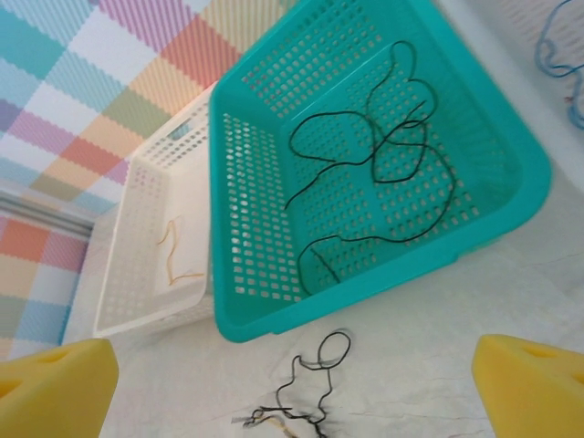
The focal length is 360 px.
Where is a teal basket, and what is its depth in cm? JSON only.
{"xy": [321, 59], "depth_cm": 44.8}
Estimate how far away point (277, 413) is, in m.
0.36
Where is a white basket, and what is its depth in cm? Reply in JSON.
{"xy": [155, 287], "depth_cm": 59.0}
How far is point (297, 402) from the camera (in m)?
0.35
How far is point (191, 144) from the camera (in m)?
0.63
